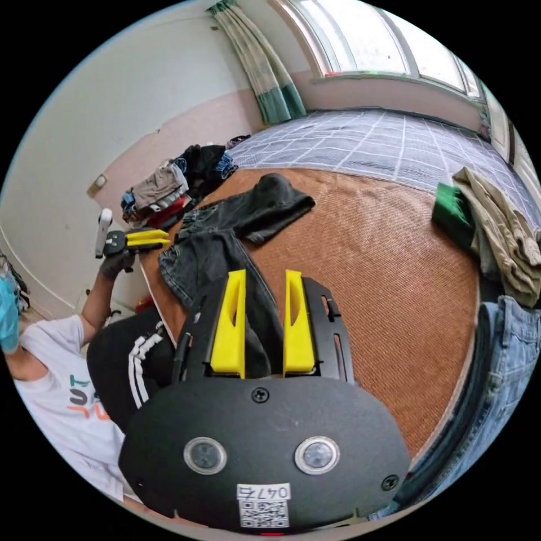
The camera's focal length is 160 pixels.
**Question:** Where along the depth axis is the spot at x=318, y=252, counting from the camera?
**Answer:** Roughly 319 mm

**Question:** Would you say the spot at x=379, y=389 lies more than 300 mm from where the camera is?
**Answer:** No

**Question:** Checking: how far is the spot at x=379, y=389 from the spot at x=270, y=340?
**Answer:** Roughly 191 mm

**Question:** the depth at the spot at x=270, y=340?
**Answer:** Roughly 256 mm

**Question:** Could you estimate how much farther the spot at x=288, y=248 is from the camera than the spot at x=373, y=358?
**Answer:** Roughly 167 mm

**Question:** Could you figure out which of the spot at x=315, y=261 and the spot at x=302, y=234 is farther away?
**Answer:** The spot at x=302, y=234

